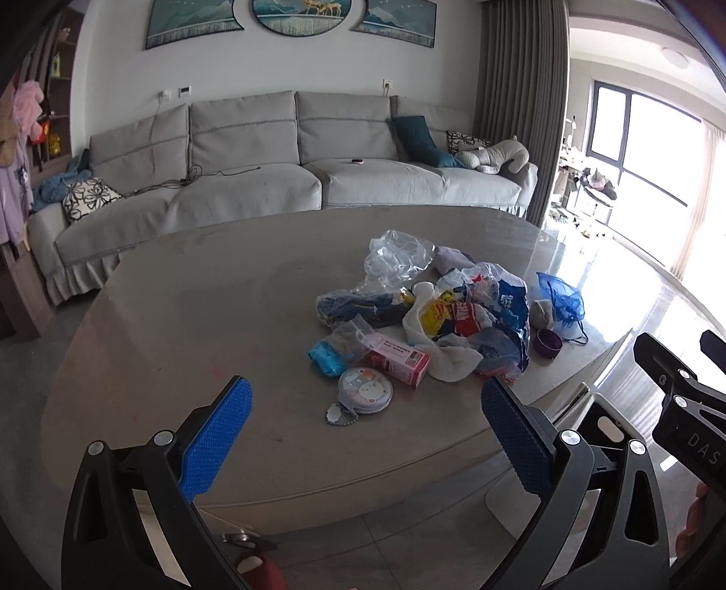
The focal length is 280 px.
**Question:** Looking at this photo, what's the depth of the spot at (450,134)?
1. 4337 millimetres 2. 2058 millimetres 3. 2987 millimetres
**Answer:** 2

**Question:** Can you measure the grey sofa at (272,181) to the round cartoon pouch at (365,391)?
1. 735 millimetres 2. 1258 millimetres
**Answer:** 2

**Question:** What's the as-the-crow-flies distance from the colourful plastic bag at (482,313) to the oval grey table at (181,327)?
1. 425 millimetres 2. 279 millimetres
**Answer:** 1

**Question:** Can you tell how far the grey sofa at (272,181) is from the camera?
1. 1253 millimetres 2. 489 millimetres 3. 783 millimetres 4. 2006 millimetres
**Answer:** 1

**Question:** How far does the spot at (486,84) sit from the purple cup at (548,343)?
1. 2971 millimetres 2. 1484 millimetres
**Answer:** 1

